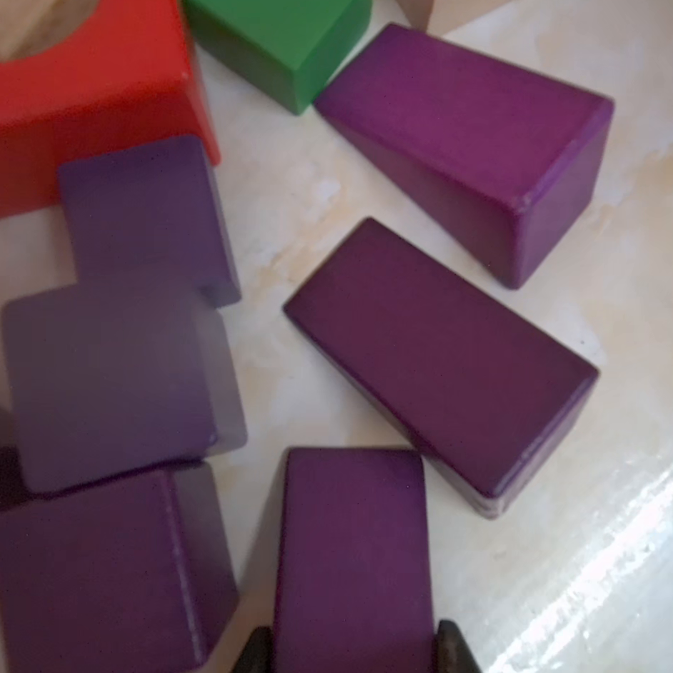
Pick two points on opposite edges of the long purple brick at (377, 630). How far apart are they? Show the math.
Physical size ≈ 2.9 cm
Edges: (274, 630), (434, 630)
Size in pixels = 434 - 274 = 160 px
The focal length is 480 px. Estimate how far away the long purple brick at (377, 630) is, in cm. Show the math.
Depth = focal length * physical size / size in pixels = 480 * 2.9 / 160 = 8.7 cm
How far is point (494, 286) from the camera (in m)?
0.111
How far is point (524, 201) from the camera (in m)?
0.090
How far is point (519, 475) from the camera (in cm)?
8.4
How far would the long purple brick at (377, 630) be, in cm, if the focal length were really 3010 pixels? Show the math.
Depth = focal length * physical size / size in pixels = 3010 * 2.9 / 160 = 54.6 cm
